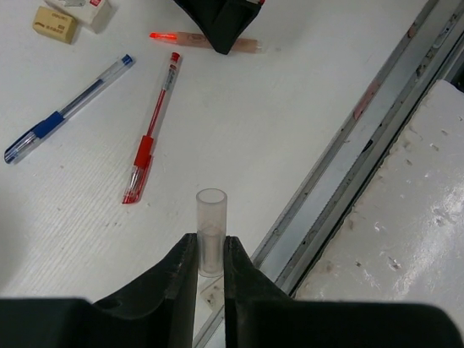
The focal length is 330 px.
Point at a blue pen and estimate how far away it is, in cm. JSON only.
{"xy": [31, 139], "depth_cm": 29.7}
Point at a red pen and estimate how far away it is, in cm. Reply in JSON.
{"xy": [144, 157], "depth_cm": 30.1}
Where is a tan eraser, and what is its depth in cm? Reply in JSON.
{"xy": [51, 24], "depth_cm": 29.7}
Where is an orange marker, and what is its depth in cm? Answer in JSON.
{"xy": [179, 38], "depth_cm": 31.2}
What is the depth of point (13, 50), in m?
0.31
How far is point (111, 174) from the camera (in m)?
0.31
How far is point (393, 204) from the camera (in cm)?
31.6
